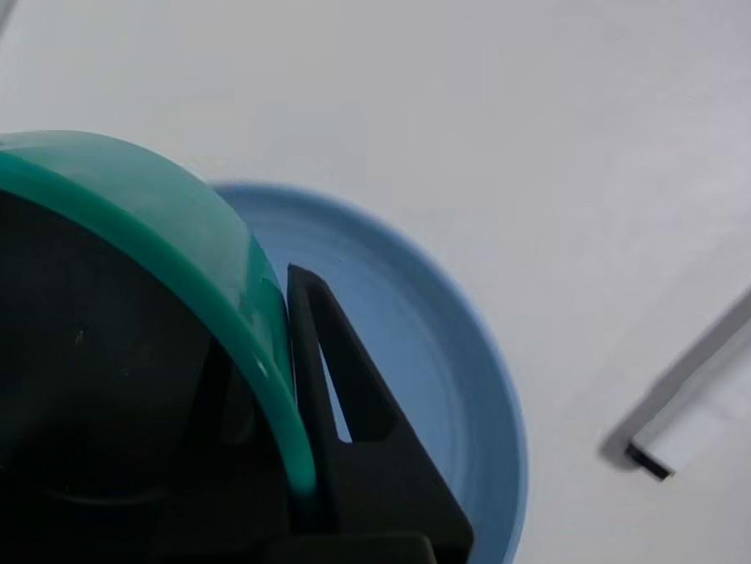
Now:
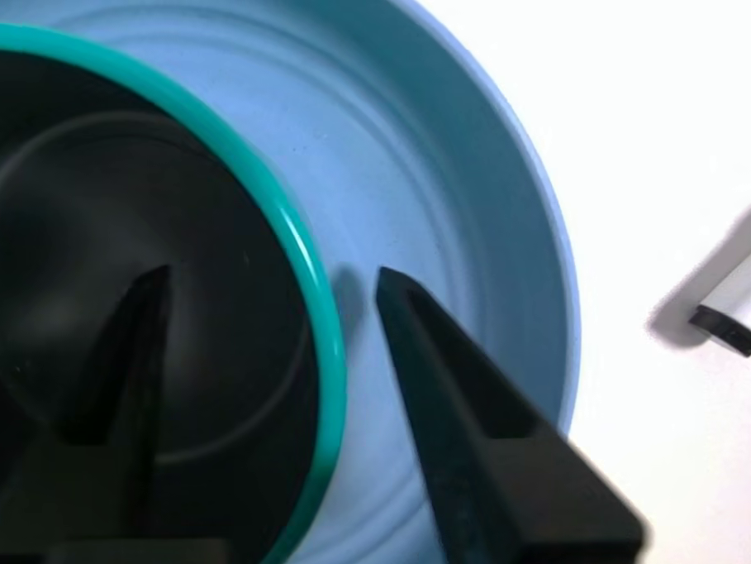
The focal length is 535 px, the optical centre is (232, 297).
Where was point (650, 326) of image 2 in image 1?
[600, 452]
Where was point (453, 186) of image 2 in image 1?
[447, 345]
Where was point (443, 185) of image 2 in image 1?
[441, 344]
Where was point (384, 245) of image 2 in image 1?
[402, 380]
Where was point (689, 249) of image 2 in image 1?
[621, 398]
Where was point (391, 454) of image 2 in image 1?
hidden
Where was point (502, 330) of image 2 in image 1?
[483, 447]
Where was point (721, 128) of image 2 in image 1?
[634, 318]
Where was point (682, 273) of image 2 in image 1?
[618, 415]
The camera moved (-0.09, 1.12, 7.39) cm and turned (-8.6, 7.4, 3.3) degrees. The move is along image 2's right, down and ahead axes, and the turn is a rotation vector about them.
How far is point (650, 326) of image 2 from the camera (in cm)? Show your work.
Same point in image 1: (600, 452)
Lens distortion: small
Without the rotation = (600, 452) rotated by (8.6, -7.4, -3.3) degrees = (503, 343)
Disparity in x = 503 - 650 = -147 px
Pixels from centre = 503 - 232 = 271 px
Depth = (focal length * move right - pixels from centre * move ahead) / disparity = (535 * (-0.09) - 271 * 7.39) / (-147) = (-48.15 - 2002.69) / (-147) = -2050.84 / (-147) = 14.0 cm
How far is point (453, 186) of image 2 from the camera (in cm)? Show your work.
Same point in image 1: (447, 345)
Lens distortion: small
Without the rotation = (447, 345) rotated by (8.6, -7.4, -3.3) degrees = (370, 254)
Disparity in x = 370 - 453 = -83 px
Pixels from centre = 370 - 232 = 138 px
Depth = (focal length * move right - pixels from centre * move ahead) / disparity = (535 * (-0.09) - 138 * 7.39) / (-83) = (-48.15 - 1019.82) / (-83) = -1067.97 / (-83) = 12.9 cm
